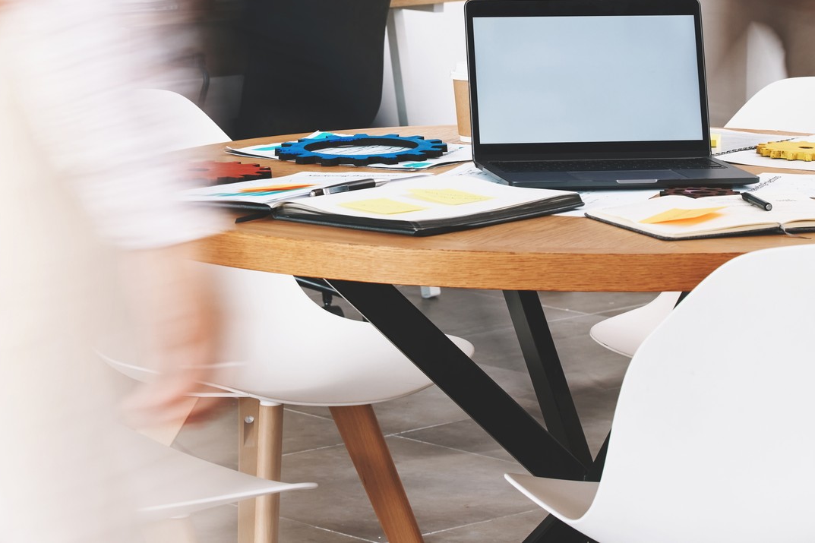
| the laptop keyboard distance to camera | 3.05 m. |
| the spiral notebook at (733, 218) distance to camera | 2.78 m. |
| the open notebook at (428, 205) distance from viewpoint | 2.78 m. |
